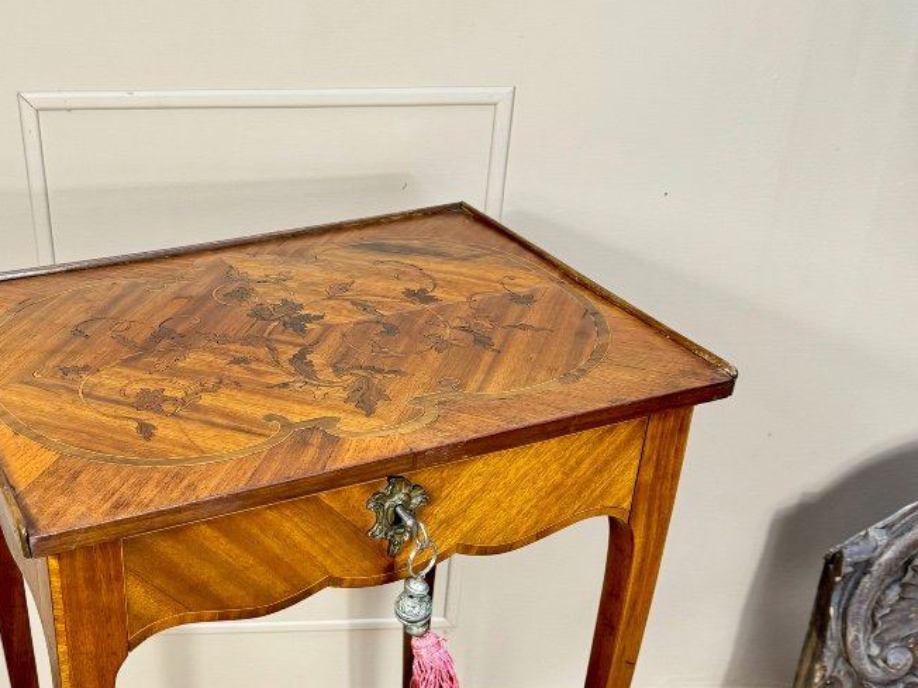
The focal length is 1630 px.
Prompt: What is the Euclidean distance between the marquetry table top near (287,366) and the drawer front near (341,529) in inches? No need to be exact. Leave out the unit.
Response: 5

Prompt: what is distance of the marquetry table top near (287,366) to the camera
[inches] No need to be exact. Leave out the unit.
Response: 44

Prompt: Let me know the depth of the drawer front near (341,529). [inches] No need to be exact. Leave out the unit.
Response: 41

